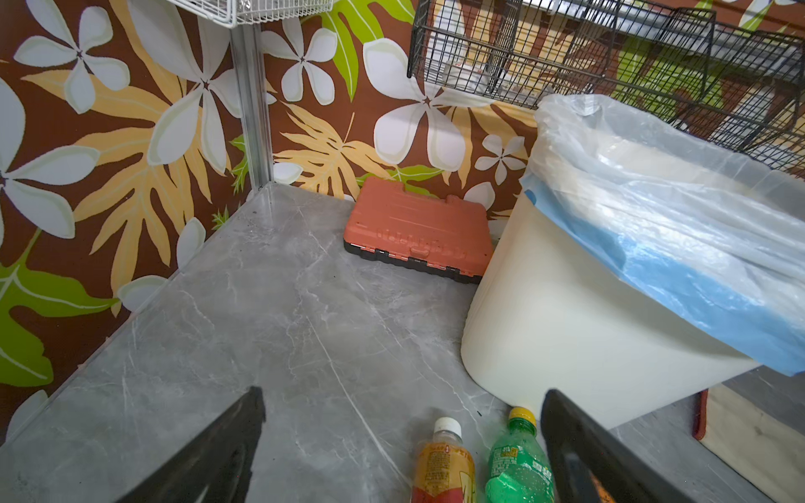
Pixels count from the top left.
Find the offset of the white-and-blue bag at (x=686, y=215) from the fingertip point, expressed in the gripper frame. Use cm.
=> To get to the white-and-blue bag: 16.2 cm right, 3.2 cm up and 8.6 cm forward.
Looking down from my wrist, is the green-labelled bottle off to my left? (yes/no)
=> no
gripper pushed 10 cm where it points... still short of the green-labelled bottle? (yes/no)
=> no
